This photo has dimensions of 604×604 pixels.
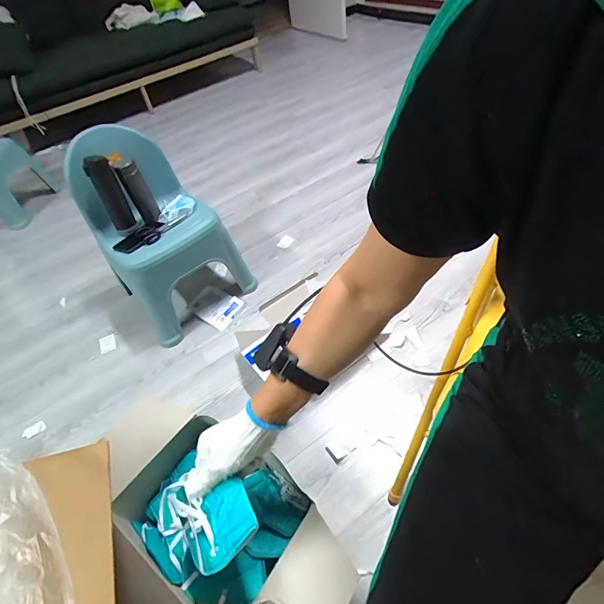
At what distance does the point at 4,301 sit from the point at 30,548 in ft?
5.03

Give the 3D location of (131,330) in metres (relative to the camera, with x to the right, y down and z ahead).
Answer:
(-0.612, 0.103, 1.313)

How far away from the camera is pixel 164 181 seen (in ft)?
4.58

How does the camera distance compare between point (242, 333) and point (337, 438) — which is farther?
point (242, 333)

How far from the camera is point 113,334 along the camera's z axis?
130.4 cm

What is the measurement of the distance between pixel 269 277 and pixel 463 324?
85.6cm

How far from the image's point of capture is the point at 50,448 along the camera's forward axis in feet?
3.56

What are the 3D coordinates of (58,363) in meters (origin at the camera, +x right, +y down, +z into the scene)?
(-0.815, 0.207, 1.223)

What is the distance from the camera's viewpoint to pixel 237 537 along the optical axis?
0.42 meters

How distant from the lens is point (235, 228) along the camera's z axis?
166.4cm

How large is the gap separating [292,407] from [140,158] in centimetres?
108.4

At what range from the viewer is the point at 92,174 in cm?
106.8

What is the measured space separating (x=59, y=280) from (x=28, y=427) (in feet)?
2.41

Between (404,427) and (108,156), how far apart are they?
1.13 m

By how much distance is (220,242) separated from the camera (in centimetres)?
121.9

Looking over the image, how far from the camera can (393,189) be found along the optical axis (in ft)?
0.88

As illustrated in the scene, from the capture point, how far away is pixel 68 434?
3.610 feet

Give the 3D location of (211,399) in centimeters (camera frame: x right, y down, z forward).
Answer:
(-27.1, 29.2, 109.6)

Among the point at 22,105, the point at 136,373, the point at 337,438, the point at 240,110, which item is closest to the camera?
the point at 337,438

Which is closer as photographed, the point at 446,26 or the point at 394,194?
the point at 446,26

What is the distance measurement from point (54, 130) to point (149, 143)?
1.59m

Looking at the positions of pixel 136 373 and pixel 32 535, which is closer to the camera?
pixel 32 535

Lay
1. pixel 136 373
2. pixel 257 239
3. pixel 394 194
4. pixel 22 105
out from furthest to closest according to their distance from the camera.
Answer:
1. pixel 22 105
2. pixel 257 239
3. pixel 136 373
4. pixel 394 194
